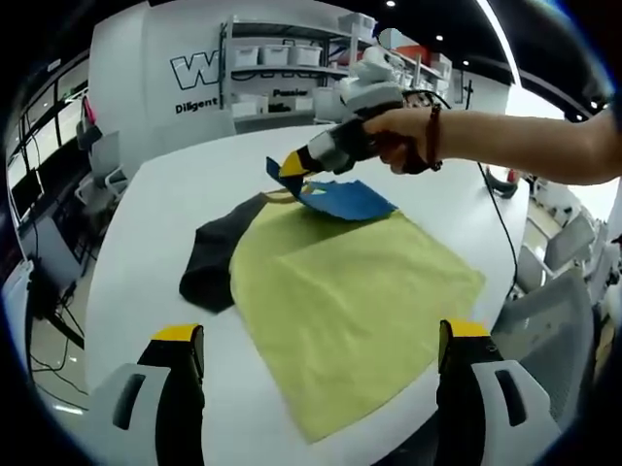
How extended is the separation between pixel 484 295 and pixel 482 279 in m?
0.038

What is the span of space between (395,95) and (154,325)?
0.408 meters

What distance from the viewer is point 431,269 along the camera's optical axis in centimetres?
29.5

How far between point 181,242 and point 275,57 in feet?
7.240

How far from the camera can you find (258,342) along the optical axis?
20.4 cm

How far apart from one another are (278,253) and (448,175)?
0.722 m

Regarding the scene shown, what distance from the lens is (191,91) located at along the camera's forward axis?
166.0cm

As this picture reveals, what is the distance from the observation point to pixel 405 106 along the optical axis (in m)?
0.179

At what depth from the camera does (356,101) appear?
184 mm

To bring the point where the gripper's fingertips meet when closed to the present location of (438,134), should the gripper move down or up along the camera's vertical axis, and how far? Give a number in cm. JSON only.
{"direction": "up", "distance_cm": 14.5}

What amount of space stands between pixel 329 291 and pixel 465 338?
202 mm

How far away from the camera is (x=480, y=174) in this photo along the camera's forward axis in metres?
0.767

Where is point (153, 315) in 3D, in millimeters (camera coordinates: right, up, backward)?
(-230, -117, -205)

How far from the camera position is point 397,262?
306mm

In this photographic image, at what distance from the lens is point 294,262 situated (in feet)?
0.970

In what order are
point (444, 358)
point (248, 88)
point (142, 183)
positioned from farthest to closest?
point (248, 88) → point (142, 183) → point (444, 358)

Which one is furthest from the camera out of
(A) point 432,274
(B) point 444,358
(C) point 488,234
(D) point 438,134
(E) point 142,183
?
(E) point 142,183

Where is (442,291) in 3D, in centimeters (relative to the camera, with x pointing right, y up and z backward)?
(19.2, -9.0, -26.0)

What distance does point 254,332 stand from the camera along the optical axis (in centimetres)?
21.3

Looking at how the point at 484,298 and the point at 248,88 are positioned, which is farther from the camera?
the point at 248,88

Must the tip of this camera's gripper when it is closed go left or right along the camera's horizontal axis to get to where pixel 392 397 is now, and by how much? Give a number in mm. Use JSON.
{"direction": "right", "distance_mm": 84}

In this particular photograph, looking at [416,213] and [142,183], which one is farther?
[142,183]

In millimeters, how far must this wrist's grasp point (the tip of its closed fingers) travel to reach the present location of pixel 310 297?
133

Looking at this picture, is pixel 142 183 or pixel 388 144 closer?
pixel 388 144

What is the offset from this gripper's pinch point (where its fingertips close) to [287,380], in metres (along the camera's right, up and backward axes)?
(-0.027, -0.103, -0.048)

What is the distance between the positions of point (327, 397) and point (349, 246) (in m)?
0.229

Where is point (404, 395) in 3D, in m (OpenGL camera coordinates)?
(0.097, -0.177, -0.155)
